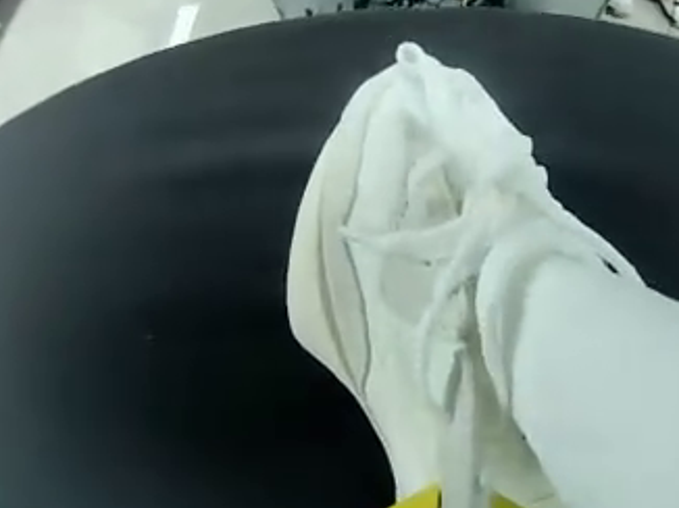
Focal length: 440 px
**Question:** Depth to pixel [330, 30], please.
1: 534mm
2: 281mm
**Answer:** 2

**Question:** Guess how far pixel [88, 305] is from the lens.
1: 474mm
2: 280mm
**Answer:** 2

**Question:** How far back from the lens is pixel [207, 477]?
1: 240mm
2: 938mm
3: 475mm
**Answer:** 1

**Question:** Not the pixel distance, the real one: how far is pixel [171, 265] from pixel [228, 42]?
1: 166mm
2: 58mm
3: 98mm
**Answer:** 1

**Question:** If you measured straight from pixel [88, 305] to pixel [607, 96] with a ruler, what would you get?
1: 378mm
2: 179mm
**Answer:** 1

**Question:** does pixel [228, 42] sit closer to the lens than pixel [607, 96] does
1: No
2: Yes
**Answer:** 1

